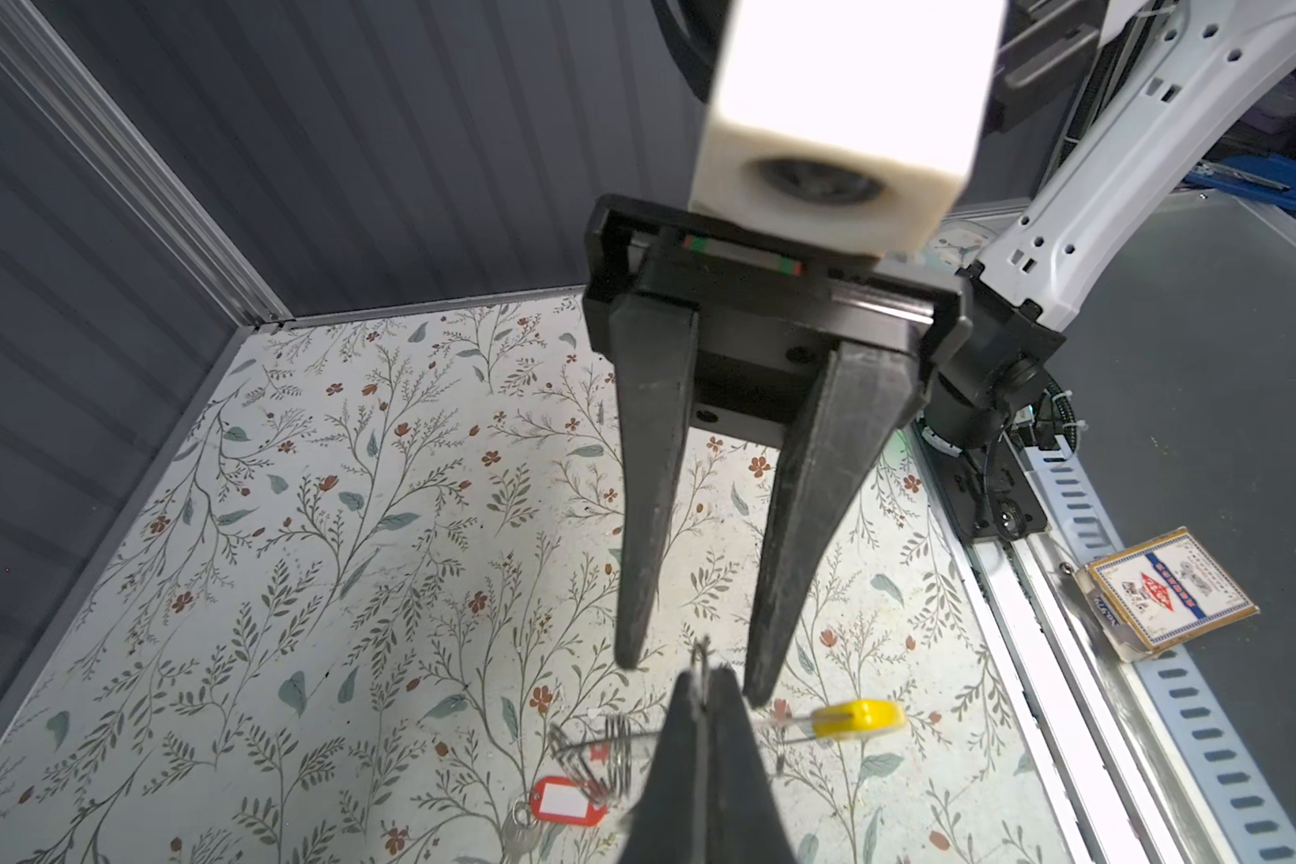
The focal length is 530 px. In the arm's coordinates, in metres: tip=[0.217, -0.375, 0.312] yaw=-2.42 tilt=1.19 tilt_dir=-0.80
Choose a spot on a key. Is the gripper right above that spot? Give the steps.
Key: at (518, 837)
Spot straight below the gripper: (754, 840)
Error right in the image ≈ -0.143 m
Error up in the image ≈ 0.002 m
Image right, in the arm's axes = (cos(yaw), sin(yaw)) = (cos(-2.42), sin(-2.42)) = (-0.751, -0.661)
Image up, in the arm's axes = (-sin(yaw), cos(yaw)) = (0.661, -0.751)
Move = error right * image right + error up * image up = -0.143 * (-0.751, -0.661) + 0.002 * (0.661, -0.751) = (0.109, 0.093) m
Goal = tip + move = (0.217, -0.375) + (0.109, 0.093) = (0.326, -0.282) m
Distance to move = sqrt(0.109^2 + 0.093^2) = 0.143 m
Lined up (within 0.02 m)? 0.143 >= 0.02, so no
